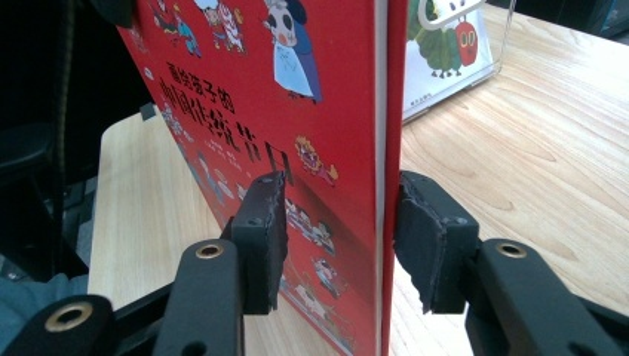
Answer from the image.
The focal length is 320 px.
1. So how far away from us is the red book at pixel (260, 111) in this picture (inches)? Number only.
3.9
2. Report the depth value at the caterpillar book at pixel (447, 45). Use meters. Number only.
0.325
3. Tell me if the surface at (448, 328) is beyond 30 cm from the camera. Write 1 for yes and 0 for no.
0
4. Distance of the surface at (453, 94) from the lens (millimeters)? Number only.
357
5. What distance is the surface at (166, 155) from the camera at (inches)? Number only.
16.1
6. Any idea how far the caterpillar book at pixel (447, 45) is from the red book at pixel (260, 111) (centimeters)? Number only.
29.6
